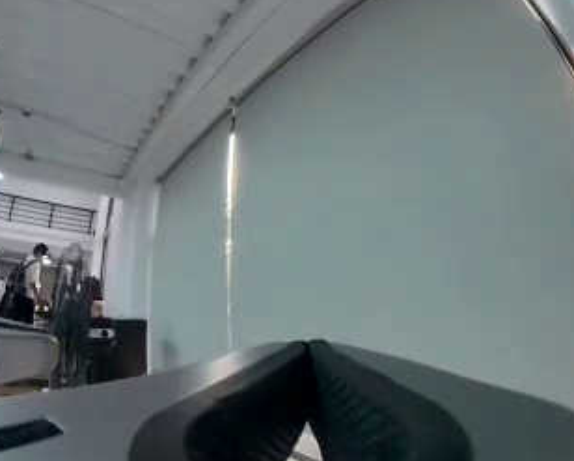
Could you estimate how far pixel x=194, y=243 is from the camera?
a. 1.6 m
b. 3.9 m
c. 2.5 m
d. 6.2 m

c

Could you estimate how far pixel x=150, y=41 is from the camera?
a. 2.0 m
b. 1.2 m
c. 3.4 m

a

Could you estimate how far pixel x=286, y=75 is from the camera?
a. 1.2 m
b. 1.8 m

b

